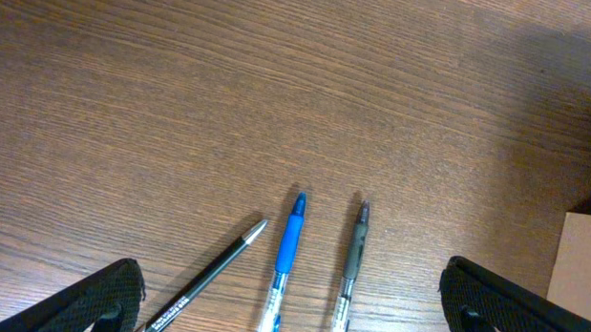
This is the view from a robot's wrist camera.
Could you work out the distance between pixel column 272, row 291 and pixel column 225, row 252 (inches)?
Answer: Approx. 1.7 in.
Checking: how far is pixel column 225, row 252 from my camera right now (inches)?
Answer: Approx. 8.5 in.
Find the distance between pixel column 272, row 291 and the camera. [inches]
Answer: Approx. 8.6 in.
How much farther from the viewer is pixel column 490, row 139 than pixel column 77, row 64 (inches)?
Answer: Approx. 1.5 in.
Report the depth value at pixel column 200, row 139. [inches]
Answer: Approx. 8.6 in.
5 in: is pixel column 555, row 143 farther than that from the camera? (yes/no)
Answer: Yes.
